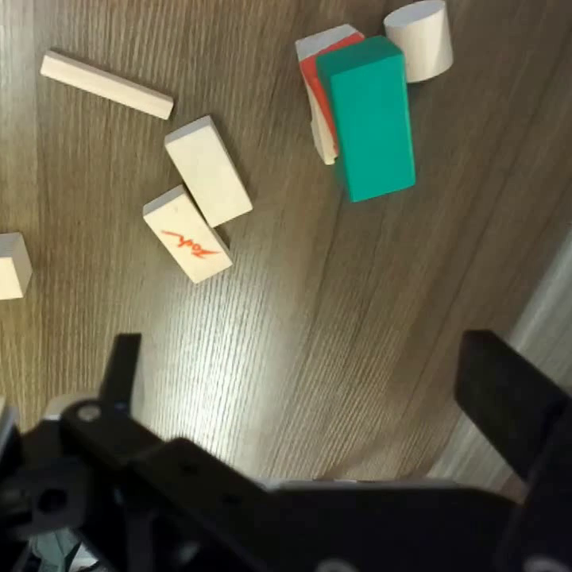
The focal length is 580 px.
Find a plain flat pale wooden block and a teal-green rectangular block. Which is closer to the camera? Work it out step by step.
Plain flat pale wooden block: pixel (209, 173), depth: about 33.6 cm
Teal-green rectangular block: pixel (376, 127), depth: about 24.6 cm
Compare the depths: 24.6 < 33.6
Closer: teal-green rectangular block
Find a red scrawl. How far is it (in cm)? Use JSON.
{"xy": [183, 241], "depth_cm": 36.3}
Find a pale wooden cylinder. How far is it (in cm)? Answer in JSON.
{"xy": [420, 44], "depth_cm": 28.7}
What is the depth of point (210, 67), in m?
0.316
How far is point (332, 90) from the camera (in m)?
0.237
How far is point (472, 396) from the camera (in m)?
0.154
